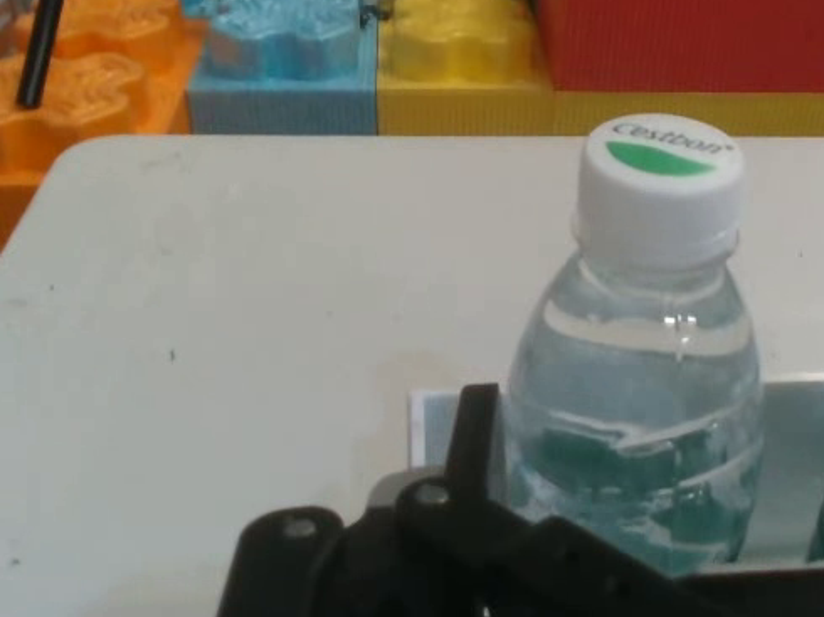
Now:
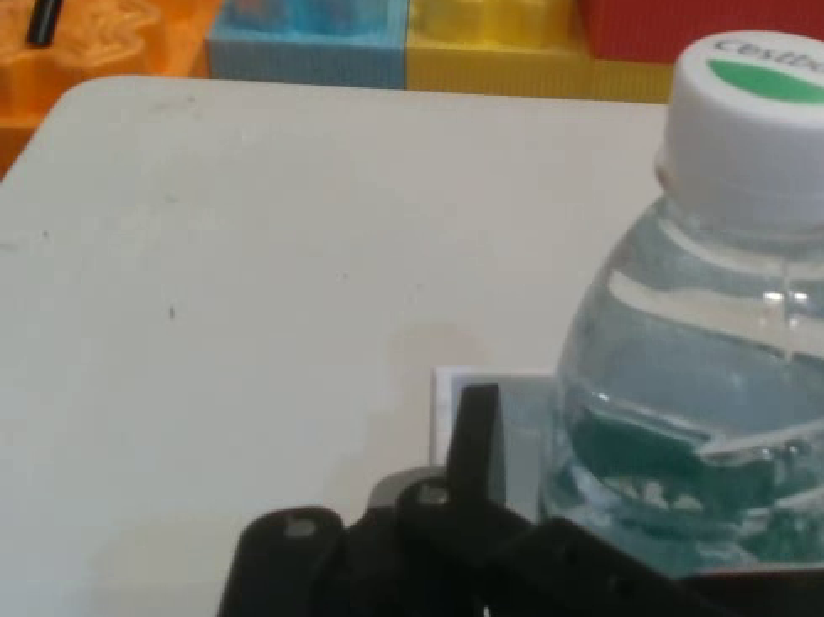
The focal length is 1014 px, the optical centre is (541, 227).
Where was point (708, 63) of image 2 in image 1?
[607, 144]
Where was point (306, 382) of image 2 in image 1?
[298, 411]
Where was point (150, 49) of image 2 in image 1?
[133, 104]
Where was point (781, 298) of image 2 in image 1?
[675, 322]
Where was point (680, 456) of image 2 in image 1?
[601, 451]
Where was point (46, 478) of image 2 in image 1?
[70, 509]
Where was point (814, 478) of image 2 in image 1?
[707, 462]
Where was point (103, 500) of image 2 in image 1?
[123, 525]
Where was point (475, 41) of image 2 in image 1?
[442, 80]
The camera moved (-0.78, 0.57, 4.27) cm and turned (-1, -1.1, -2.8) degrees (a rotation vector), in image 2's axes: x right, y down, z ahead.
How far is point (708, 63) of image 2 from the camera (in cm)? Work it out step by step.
Match in image 1: (607, 144)
Lens distortion: small
With the camera's turn undone = (607, 144) rotated by (1, 1.1, 2.8) degrees = (631, 130)
Shift in x = 631 − 708 = -77 px
Pixels from centre = 631 − 541 = 90 px
Depth = (focal length × move right − pixels from centre × move ahead) / shift = (1014 × (-0.78) − 90 × 4.27) / (-77) = (-790.92 − 384.3) / (-77) = -1175.22 / (-77) = 15.3 cm
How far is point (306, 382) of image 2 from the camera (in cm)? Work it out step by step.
Match in image 1: (298, 411)
Lens distortion: small
With the camera's turn undone = (298, 411) rotated by (1, 1.1, 2.8) degrees = (311, 380)
Shift in x = 311 − 306 = 5 px, too small to triangulate
Depth ≈ 35.2 cm
